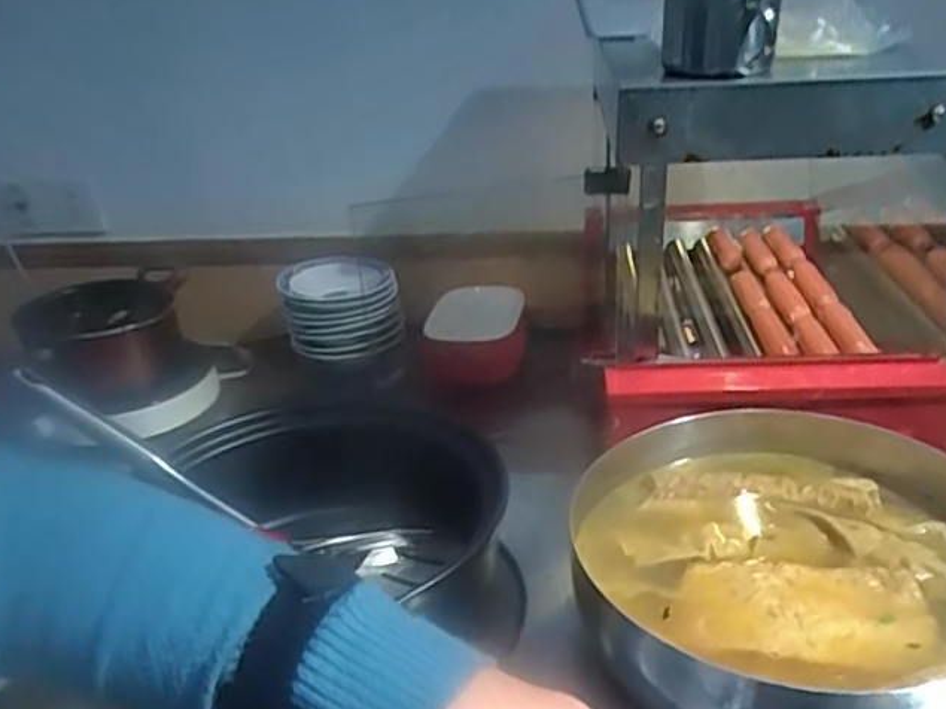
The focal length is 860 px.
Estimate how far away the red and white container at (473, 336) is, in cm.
128.5
